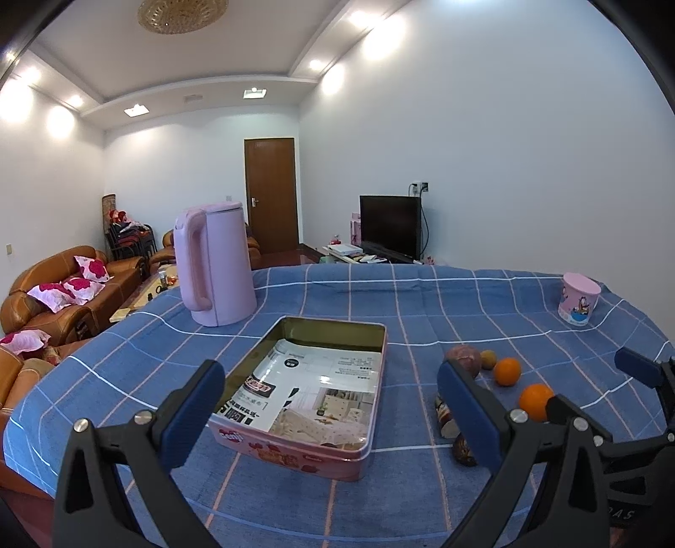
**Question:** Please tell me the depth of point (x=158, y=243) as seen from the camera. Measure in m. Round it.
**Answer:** approx. 3.52 meters

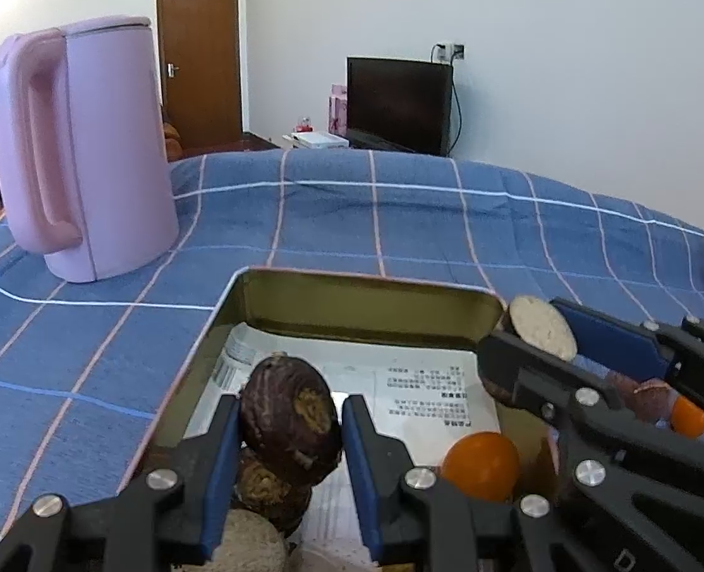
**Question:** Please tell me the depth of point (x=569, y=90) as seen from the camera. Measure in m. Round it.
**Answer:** approx. 1.07 meters

